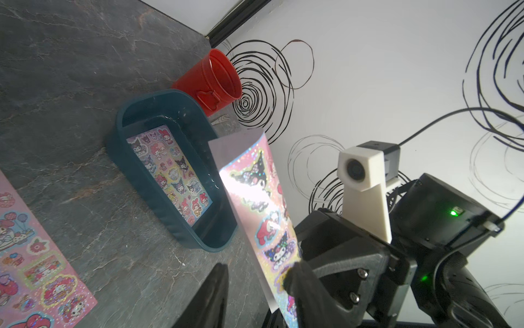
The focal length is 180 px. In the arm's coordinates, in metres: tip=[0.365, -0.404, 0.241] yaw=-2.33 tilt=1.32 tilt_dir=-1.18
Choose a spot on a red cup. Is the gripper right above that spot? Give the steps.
Red cup: at (210, 79)
Where the gripper would land: (81, 288)
Offset right in the image ≈ 0.018 m
Offset up in the image ≈ 0.297 m
Image right, in the arm's axes = (cos(yaw), sin(yaw)) = (cos(-2.33), sin(-2.33)) = (-0.688, -0.725)
Image up, in the arm's axes = (-sin(yaw), cos(yaw)) = (0.725, -0.688)
Move = offset right × image right + offset up × image up = 0.018 × (-0.688, -0.725) + 0.297 × (0.725, -0.688) = (0.203, -0.217) m
Target = tip + move = (0.365, -0.404) + (0.203, -0.217) = (0.568, -0.621) m
Length of the move = √(0.203² + (-0.217)²) = 0.297 m
Lined up (within 0.02 m)? 0.297 ≥ 0.02, so no
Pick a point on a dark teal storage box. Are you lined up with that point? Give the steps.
Dark teal storage box: at (142, 170)
Where the gripper would land: (81, 288)
Offset right in the image ≈ -0.013 m (measured in the arm's xy plane; from this camera angle, the point appears right of the landing spot)
Offset up in the image ≈ 0.111 m
Image right, in the arm's axes = (cos(yaw), sin(yaw)) = (cos(-2.33), sin(-2.33)) = (-0.688, -0.725)
Image up, in the arm's axes = (-sin(yaw), cos(yaw)) = (0.725, -0.688)
Move = offset right × image right + offset up × image up = -0.013 × (-0.688, -0.725) + 0.111 × (0.725, -0.688) = (0.089, -0.067) m
Target = tip + move = (0.365, -0.404) + (0.089, -0.067) = (0.454, -0.471) m
Length of the move = √(0.089² + (-0.067)²) = 0.111 m
Lined up (within 0.02 m)? 0.111 ≥ 0.02, so no
